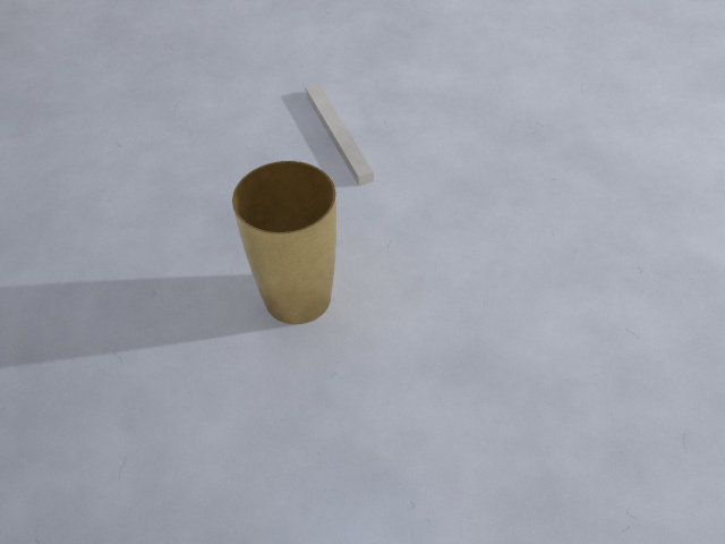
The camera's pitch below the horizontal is 49 degrees.
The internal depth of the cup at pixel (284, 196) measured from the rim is 92 mm.
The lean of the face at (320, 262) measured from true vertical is 4 degrees.
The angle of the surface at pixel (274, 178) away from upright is 2 degrees.
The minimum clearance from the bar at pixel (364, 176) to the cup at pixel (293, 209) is 89 mm.
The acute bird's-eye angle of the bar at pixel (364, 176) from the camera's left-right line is 68 degrees.
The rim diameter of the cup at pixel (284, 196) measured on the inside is 59 mm.
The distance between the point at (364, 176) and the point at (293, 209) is 103 mm.
